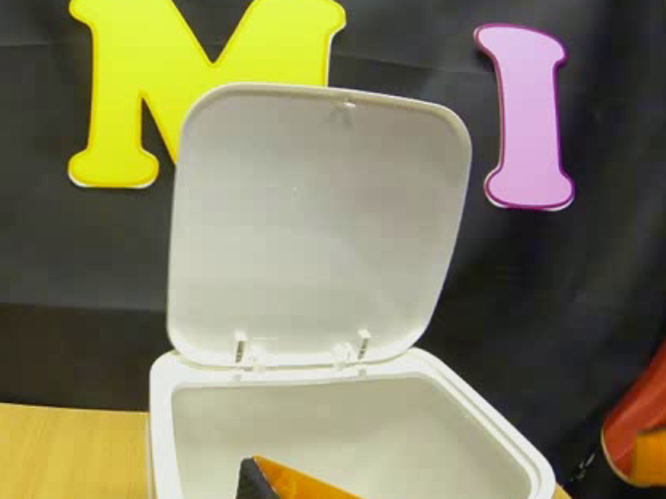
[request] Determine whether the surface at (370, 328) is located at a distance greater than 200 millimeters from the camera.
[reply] yep
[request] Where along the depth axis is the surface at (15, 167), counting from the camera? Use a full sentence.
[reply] Along the camera's viewing axis, the surface at (15, 167) is 517 millimeters out.
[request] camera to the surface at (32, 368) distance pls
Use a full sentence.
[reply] Looking through the camera, the surface at (32, 368) is about 545 millimeters away.
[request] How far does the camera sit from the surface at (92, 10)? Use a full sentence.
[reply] The range from the camera to the surface at (92, 10) is 517 millimeters.
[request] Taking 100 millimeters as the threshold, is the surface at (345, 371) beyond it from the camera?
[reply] yep
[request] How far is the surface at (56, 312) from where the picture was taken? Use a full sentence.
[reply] Seen from the camera, the surface at (56, 312) lies at a depth of 543 millimeters.
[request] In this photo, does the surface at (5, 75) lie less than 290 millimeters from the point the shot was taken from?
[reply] nope
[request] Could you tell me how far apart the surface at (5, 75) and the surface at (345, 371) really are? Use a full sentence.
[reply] Taking depth into account, the surface at (5, 75) and the surface at (345, 371) are 540 millimeters apart.
